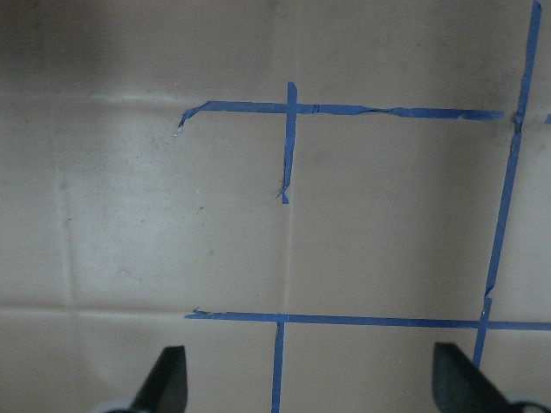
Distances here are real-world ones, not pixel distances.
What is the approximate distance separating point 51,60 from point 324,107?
28.1 centimetres

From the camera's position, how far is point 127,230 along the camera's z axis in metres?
0.452

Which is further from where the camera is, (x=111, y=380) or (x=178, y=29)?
(x=111, y=380)

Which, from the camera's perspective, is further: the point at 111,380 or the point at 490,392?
the point at 111,380

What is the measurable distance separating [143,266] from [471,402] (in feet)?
1.326

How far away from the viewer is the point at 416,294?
0.468 metres

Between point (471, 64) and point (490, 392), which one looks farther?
point (471, 64)

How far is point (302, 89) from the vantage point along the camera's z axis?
415 mm

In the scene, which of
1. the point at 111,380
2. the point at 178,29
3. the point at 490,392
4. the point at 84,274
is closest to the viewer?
the point at 490,392

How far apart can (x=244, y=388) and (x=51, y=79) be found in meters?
0.411

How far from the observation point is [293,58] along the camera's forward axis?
1.338 feet

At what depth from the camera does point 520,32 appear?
399 mm

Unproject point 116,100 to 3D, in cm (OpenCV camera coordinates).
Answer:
(-16.4, -10.9, 41.9)

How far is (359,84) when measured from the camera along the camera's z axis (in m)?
0.413

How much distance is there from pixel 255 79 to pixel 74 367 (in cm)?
40.5

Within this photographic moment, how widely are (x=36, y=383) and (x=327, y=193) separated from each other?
42.9cm

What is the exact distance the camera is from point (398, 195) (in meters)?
0.440

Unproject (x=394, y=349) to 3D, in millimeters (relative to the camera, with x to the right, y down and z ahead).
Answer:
(143, 172, 485)

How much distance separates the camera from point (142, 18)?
400 millimetres

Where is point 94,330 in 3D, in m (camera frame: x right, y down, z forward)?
(-0.215, 0.148, 0.483)

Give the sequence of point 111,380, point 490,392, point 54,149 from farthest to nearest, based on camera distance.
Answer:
point 111,380 > point 54,149 > point 490,392

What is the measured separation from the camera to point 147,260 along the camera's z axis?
1.511 feet

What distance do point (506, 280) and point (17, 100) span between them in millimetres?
569
